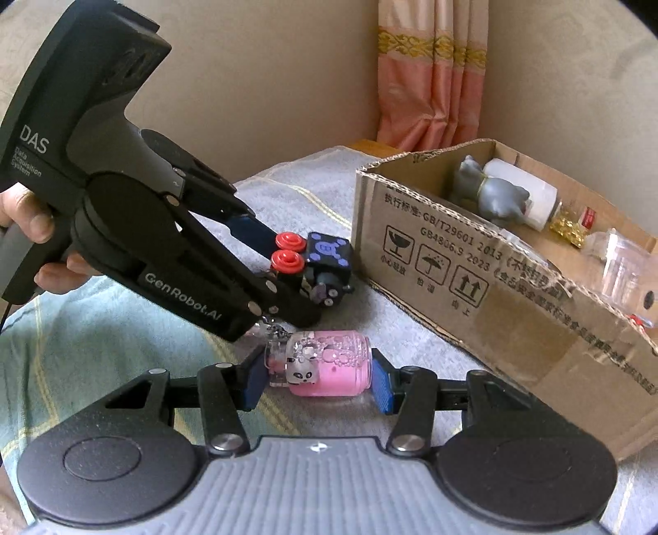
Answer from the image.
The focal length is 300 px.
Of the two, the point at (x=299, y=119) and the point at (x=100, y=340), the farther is the point at (x=299, y=119).
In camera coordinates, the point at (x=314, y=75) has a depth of 516 millimeters.
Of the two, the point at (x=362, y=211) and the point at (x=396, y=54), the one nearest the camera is the point at (x=362, y=211).
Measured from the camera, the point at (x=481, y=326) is 152 millimeters away.
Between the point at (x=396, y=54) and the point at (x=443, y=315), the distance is 594 millimeters.
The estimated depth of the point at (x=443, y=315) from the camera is 171 millimeters.
